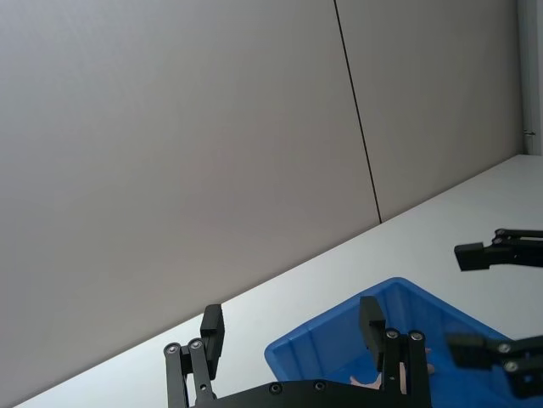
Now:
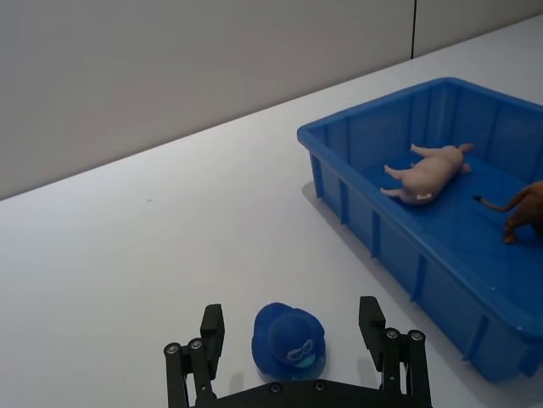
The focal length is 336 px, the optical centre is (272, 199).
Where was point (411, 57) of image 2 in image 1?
[380, 221]
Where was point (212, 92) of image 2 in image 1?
[200, 281]
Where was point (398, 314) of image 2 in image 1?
out of view
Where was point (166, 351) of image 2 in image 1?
on the gripper
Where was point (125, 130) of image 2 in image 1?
[120, 327]
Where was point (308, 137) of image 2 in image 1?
[273, 361]
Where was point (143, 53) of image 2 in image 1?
[138, 260]
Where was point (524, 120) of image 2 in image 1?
[464, 331]
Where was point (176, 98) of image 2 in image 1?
[168, 291]
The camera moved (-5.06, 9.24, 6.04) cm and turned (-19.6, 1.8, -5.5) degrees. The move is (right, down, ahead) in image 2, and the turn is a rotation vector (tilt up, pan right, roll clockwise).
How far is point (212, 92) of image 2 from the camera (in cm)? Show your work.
In image 1: (200, 281)
Lens distortion: small
Corrected for the turn = (200, 281) rotated by (19.6, -1.8, 5.5) degrees = (188, 157)
Shift in y = 157 - 92 = 65 px
Pixels from centre = 157 - 199 = -42 px
Depth = (focal length * move down - pixels from centre * move ahead) / shift = (336 * 9.24 - (-42) * 6.04) / 65 = (3104.64 - (-253.68)) / 65 = 3358.32 / 65 = 51.7 cm
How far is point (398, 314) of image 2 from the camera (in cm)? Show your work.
In image 1: out of view, so can't triangulate
Depth by eye ≈ 22.8 cm
